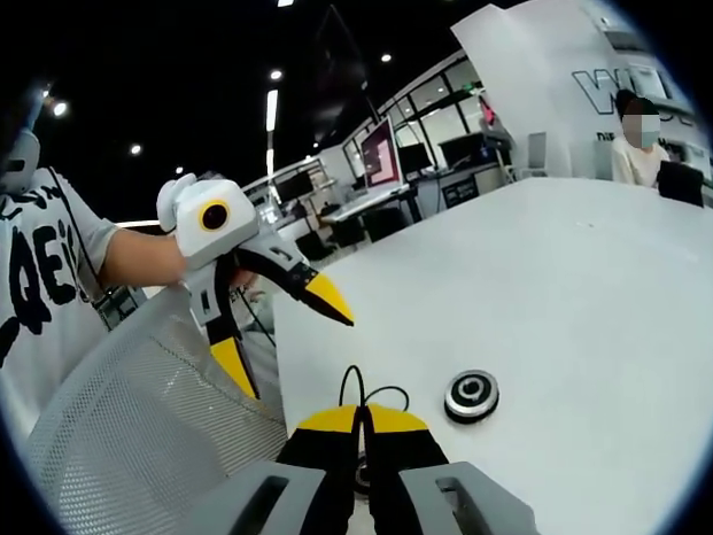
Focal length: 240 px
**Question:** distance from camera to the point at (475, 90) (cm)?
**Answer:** 243.2 centimetres

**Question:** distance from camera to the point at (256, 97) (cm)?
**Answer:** 230.3 centimetres

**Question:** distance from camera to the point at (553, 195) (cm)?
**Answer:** 53.1 centimetres

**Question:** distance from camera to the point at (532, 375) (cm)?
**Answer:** 14.7 centimetres

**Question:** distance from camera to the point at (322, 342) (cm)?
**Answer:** 31.9 centimetres

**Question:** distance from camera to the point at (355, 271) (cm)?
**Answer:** 52.5 centimetres

